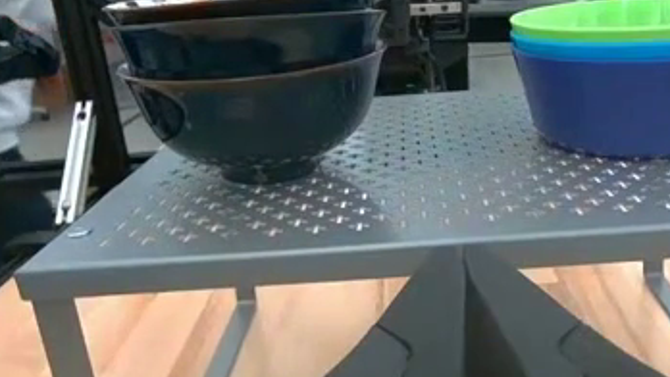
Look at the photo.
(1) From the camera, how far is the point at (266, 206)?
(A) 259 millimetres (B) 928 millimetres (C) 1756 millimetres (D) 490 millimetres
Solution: A
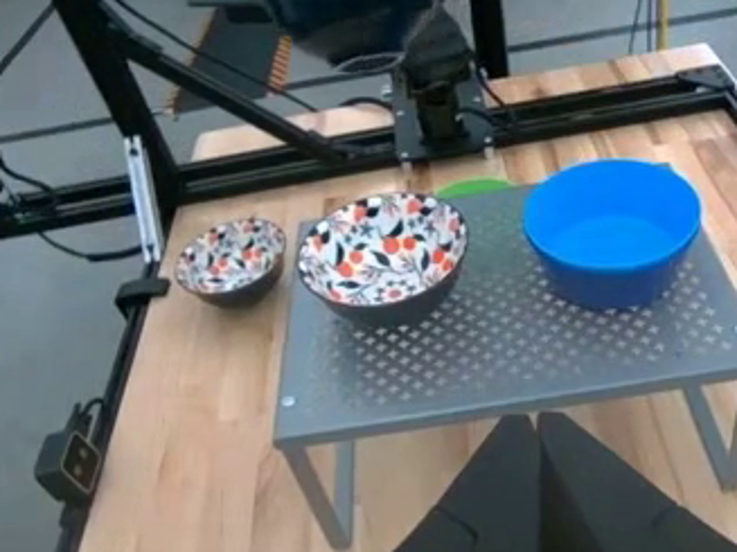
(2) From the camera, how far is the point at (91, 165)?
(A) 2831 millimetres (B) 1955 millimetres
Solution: A
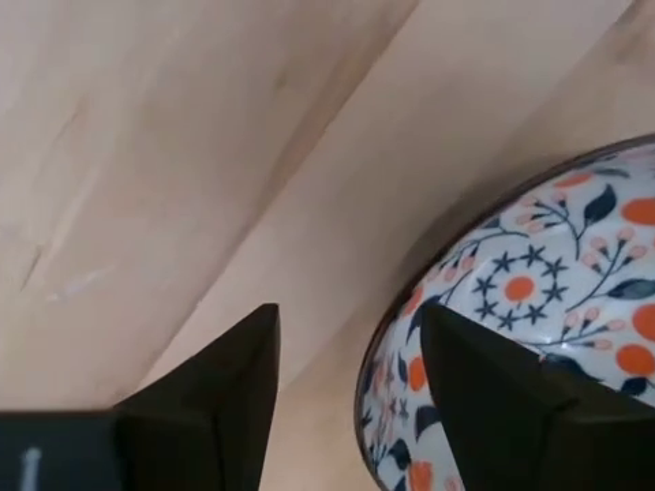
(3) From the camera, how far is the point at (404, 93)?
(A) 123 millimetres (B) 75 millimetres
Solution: A
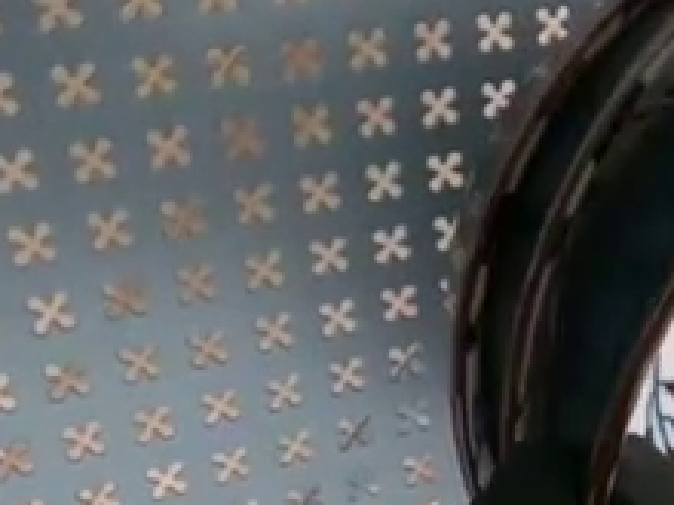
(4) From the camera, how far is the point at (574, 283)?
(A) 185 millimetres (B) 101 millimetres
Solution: B
